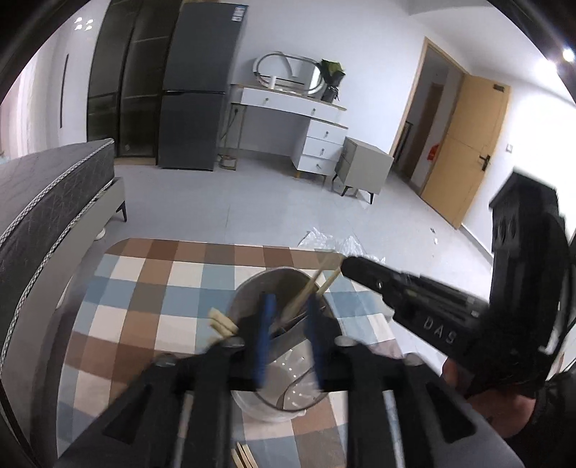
Which one is farther, camera-wise: the steel utensil holder or the point at (187, 70)? Use a full sentence. Out of the steel utensil holder and the point at (187, 70), the one further from the camera is the point at (187, 70).
Work out how far the point at (453, 196) is from the camera's viewpoint. Use a full sentence. Relative to the camera, the point at (453, 196) sits at a depth of 214.0 cm.
Any checked tablecloth in view? yes
